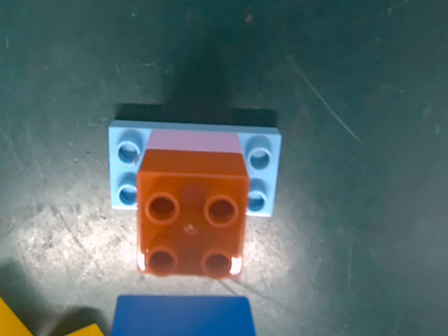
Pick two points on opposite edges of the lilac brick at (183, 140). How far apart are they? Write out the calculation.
Physical size ≈ 3.2 cm
Edge pixels: (148, 139), (240, 144)
Size in pixels = √((240 - 148)² + (144 - 139)²) = 92 px
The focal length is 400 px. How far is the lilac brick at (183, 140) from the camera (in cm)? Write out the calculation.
Distance from the camera = focal length · physical size / size in pixels = 400 · 3.2 / 92 = 13.9 cm
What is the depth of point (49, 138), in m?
0.158
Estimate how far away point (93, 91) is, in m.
0.151
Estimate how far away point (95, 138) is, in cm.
15.7
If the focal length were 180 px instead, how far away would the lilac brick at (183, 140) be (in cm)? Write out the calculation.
Distance from the camera = focal length · physical size / size in pixels = 180 · 3.2 / 92 = 6.3 cm
